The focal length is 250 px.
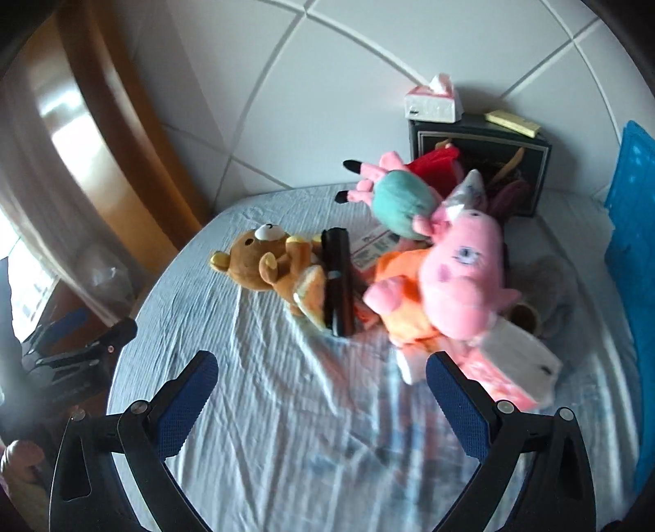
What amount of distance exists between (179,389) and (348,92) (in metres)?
0.545

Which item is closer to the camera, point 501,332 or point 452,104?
point 501,332

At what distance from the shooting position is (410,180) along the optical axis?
287 mm

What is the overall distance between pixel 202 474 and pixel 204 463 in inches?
0.76

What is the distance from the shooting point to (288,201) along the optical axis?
58.5 centimetres

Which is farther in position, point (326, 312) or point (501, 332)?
point (326, 312)

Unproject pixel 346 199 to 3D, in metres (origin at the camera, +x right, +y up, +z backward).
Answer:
(0.033, 0.113, -0.346)

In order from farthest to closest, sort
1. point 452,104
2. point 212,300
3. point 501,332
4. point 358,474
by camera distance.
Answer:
point 212,300 → point 452,104 → point 358,474 → point 501,332

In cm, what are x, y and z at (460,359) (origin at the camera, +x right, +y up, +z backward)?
(15.4, -9.0, -24.5)

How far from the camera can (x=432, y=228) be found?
0.875 ft

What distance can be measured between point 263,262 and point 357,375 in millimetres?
188

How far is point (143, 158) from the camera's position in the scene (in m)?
0.455

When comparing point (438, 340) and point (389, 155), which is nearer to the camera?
point (438, 340)

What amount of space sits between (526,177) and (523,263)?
6.60 inches

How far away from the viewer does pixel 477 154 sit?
0.335 metres

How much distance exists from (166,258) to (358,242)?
671 mm

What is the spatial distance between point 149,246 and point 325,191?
60.0cm

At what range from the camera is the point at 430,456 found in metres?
0.218

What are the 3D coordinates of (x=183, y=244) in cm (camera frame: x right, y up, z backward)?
(-43.1, 10.9, -69.2)

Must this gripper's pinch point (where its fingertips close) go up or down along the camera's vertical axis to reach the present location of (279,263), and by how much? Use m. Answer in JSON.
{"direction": "up", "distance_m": 0.058}

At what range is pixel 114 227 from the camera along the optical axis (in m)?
0.633

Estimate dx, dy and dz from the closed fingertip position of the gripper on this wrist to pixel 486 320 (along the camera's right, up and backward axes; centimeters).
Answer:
(13.8, 0.2, -5.3)

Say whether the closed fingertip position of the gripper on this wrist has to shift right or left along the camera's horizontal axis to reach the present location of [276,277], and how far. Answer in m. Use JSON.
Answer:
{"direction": "left", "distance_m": 0.064}

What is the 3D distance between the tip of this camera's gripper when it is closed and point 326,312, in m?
0.200

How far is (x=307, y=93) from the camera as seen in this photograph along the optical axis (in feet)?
1.380

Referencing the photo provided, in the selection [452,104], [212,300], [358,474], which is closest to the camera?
[358,474]

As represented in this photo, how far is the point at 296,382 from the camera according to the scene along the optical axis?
0.316m
